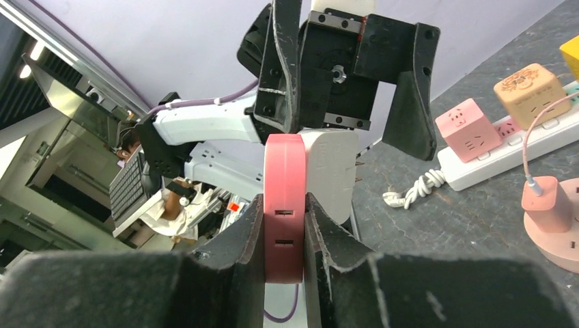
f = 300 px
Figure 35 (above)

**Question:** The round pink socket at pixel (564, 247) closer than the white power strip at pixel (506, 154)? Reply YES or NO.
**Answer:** YES.

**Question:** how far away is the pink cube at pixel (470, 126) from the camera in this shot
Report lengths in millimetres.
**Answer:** 408 millimeters.

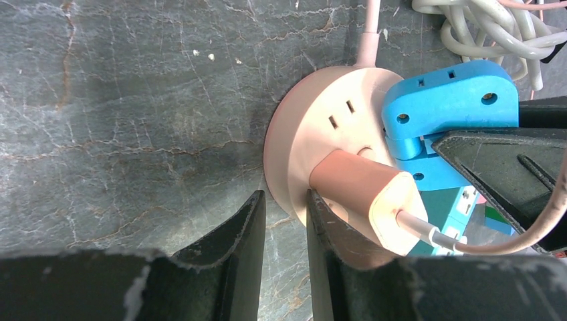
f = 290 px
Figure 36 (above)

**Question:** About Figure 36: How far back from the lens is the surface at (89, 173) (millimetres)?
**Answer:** 115 millimeters.

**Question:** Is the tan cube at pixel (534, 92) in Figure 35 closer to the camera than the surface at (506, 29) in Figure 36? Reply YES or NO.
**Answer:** NO.

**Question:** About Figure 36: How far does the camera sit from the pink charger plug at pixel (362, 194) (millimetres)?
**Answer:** 118 millimeters.

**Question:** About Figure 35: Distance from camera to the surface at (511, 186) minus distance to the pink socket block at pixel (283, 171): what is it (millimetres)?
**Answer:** 285 millimeters.

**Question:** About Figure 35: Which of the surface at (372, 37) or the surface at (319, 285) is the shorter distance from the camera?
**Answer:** The surface at (319, 285).

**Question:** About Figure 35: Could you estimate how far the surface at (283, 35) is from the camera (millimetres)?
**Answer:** 211 millimeters.

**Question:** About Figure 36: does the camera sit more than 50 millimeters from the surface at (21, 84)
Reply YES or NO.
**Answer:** YES.

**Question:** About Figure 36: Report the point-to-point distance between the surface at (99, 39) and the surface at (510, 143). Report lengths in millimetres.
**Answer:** 173 millimeters.

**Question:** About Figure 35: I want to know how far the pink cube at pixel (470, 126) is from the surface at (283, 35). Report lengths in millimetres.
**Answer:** 327 millimeters.

